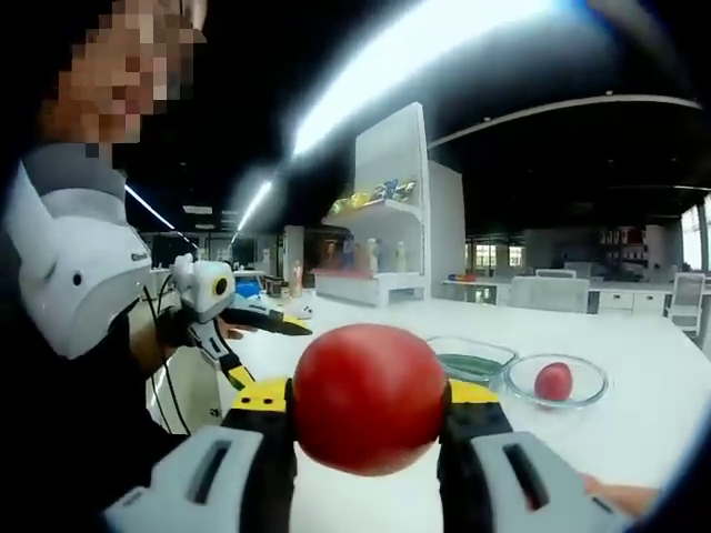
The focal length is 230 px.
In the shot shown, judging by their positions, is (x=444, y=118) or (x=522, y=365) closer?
(x=522, y=365)

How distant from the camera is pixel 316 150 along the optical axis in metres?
3.360

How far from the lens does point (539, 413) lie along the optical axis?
0.221 meters

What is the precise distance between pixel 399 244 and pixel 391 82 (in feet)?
6.186

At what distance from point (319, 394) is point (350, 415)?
1.4cm

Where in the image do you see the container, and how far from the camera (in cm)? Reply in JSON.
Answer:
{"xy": [471, 360], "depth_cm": 38.2}

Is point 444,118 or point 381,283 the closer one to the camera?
point 381,283

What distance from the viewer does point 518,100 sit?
1.671 meters

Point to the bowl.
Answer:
(557, 381)

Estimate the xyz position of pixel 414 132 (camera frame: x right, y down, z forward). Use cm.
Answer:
(31.7, -88.6, 133.5)

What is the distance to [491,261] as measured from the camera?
3.641 meters

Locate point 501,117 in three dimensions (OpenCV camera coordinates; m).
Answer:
(1.614, -1.803, 2.031)

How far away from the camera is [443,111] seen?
2249mm

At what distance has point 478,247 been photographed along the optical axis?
381.8 cm

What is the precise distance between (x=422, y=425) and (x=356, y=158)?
6.718ft

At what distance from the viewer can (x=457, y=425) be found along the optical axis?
0.206 feet

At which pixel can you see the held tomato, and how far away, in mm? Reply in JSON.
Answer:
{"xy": [369, 398], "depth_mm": 71}

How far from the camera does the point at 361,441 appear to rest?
0.066 m

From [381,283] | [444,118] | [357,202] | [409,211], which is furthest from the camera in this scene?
[444,118]

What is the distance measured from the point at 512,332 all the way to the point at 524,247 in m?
3.339
